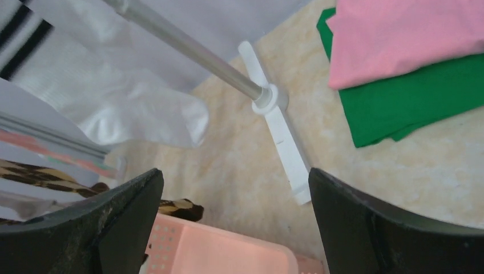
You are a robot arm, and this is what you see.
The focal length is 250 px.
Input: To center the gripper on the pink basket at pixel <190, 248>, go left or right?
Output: left
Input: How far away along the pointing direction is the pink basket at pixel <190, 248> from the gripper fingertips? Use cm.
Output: 5
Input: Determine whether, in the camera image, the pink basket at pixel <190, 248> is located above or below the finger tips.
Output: below
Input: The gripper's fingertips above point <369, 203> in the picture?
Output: yes
